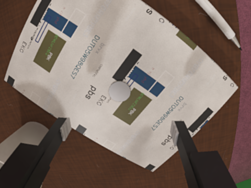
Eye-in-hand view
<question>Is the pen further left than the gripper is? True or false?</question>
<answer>false</answer>
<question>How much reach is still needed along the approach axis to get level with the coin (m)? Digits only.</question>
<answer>0.043</answer>
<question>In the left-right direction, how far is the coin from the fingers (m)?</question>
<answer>0.003 to the left</answer>
